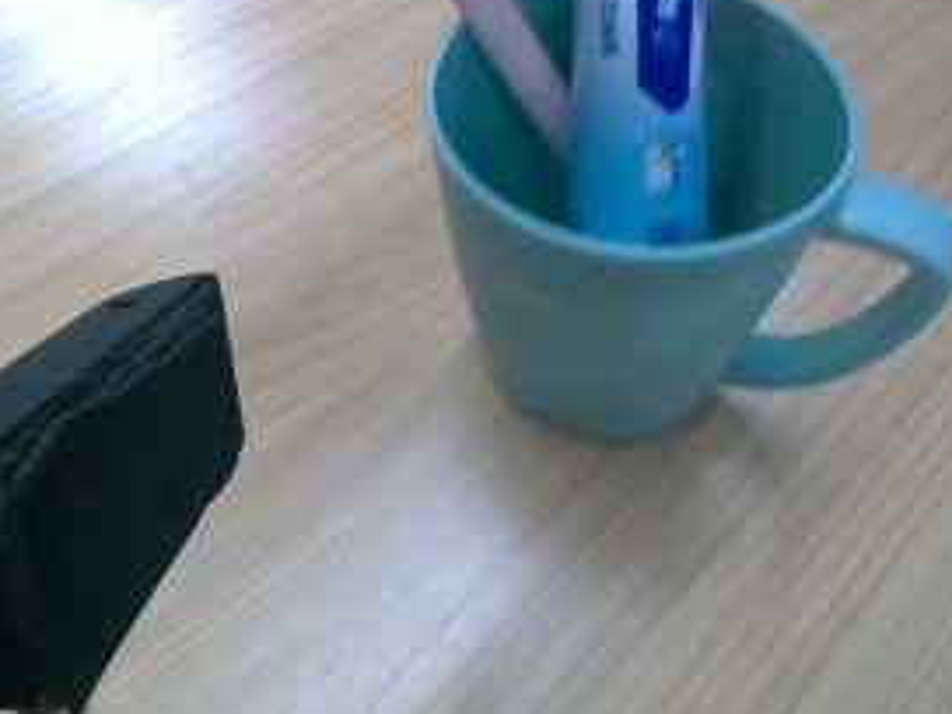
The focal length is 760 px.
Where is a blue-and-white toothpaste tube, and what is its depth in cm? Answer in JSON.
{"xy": [638, 85], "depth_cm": 14.8}
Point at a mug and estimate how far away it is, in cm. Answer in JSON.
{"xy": [645, 267], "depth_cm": 13.8}
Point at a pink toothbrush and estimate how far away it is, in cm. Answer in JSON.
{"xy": [498, 33], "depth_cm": 16.4}
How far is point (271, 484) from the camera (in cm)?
21.0
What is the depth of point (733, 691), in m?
0.19
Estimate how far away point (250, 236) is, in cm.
25.6
